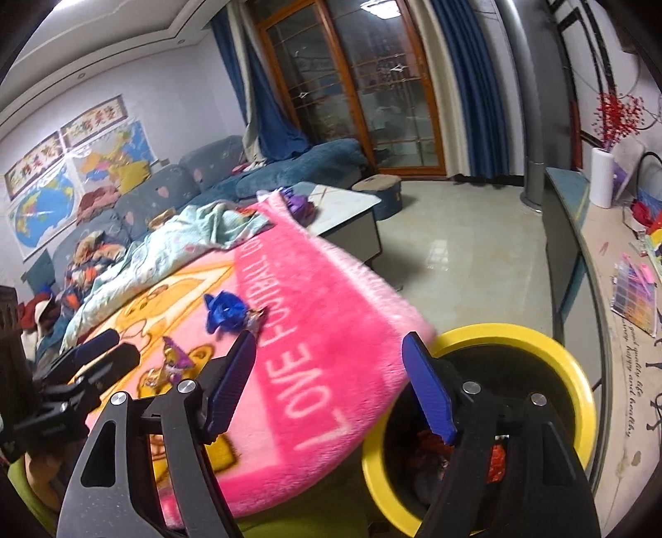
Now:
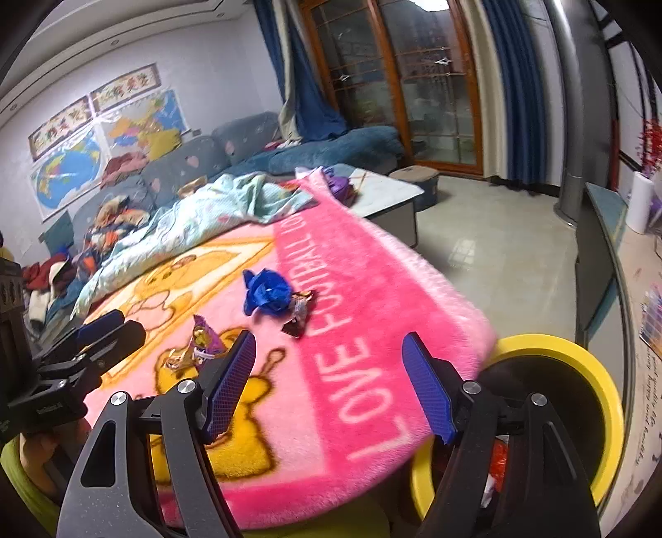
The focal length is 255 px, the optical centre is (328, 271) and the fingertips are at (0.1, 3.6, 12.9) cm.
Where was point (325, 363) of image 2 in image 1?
[274, 368]
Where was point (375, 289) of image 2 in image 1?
[318, 299]
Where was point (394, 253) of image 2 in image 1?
[338, 264]
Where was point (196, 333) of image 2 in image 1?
[166, 352]
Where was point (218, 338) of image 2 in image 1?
[187, 356]
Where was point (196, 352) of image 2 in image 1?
[168, 368]
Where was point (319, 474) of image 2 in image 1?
[272, 464]
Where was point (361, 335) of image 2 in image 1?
[304, 340]
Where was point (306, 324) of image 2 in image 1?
[258, 336]
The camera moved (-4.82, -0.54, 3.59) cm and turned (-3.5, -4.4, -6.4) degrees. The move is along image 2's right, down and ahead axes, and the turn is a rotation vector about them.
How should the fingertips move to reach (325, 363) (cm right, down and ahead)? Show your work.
Match in image 1: (274, 368)
Lens distortion: too large to triangulate
Estimated depth ≈ 24.3 cm
Right of the camera ≈ -0.3 cm
Down from the camera ≈ 9.1 cm
From the fingertips = (right, down, depth) - fingertips = (-0.3, 9.1, 24.3) - (0.1, 3.6, 12.9) = (-0.4, 5.5, 11.4) cm
Between the fingers? no
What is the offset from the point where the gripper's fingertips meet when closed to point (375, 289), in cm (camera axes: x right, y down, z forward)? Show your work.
Match in image 1: (318, 299)
Lens distortion: small
With the camera's turn undone = (318, 299) rotated by (3.5, 4.4, 6.4) degrees = (335, 283)
Parallax in x = 335 - 375 = -40 px
Pixels from centre = 335 - 328 = 7 px
Depth = (focal length * move right - pixels from centre * move ahead) / parallax = (255 * (-4.82) - 7 * 3.59) / (-40) = (-1229.1 - 25.13) / (-40) = -1254.23 / (-40) = 31.4 cm
Right of the camera = (x - centre x) * depth / focal length = (375 - 328) * 31.4 / 255 = 5.8 cm
Down from the camera = (y - centre y) * depth / focal length = (289 - 271) * 31.4 / 255 = 2.2 cm
From the fingertips = (right, down, depth) - fingertips = (5.8, 2.2, 31.4) - (0.1, 3.6, 12.9) = (5.7, -1.4, 18.5) cm
Between the fingers? no
